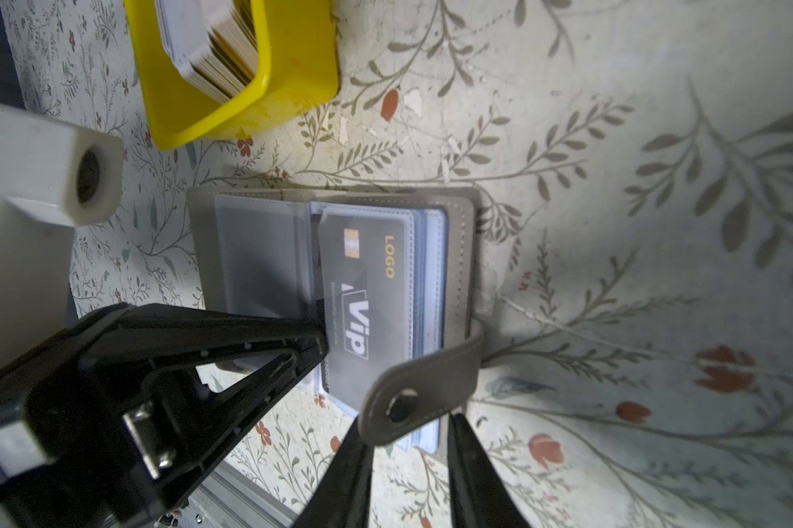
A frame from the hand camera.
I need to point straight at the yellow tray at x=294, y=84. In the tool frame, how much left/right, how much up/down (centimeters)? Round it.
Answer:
The gripper should go 4 centimeters to the left and 9 centimeters up.
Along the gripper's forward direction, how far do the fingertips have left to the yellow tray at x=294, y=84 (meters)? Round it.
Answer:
Roughly 0.06 meters ahead of the tips.
